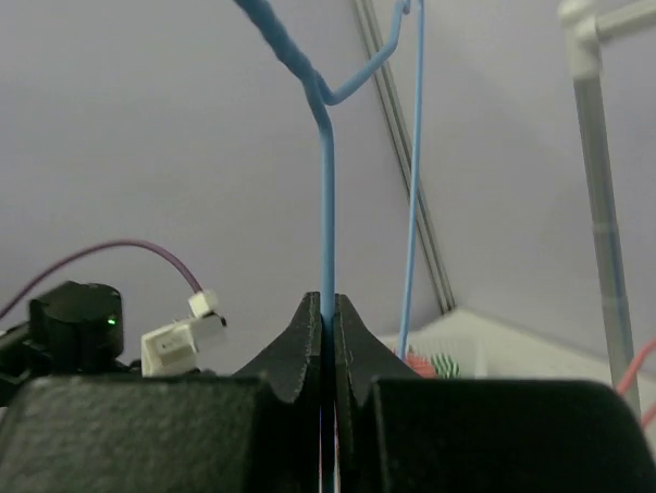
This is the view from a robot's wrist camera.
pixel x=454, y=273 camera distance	999 millimetres
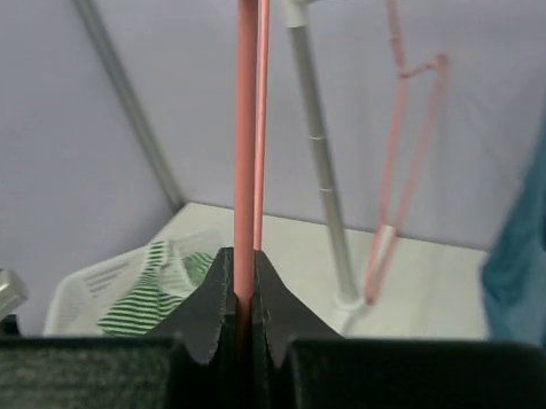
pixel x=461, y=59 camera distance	610 millimetres
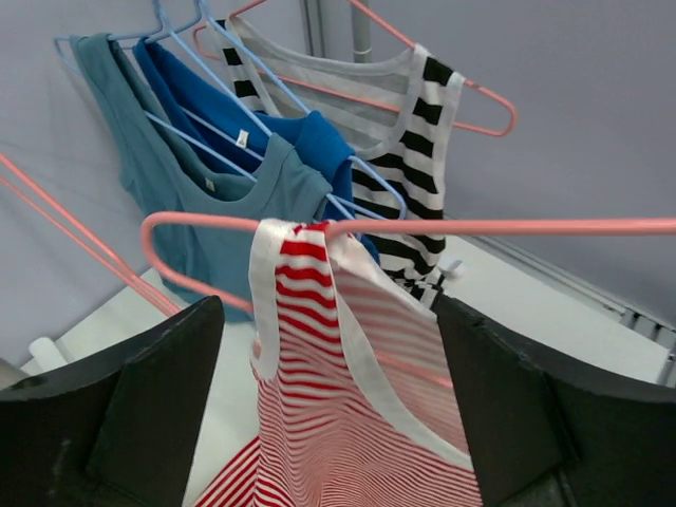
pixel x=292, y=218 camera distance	361 millimetres
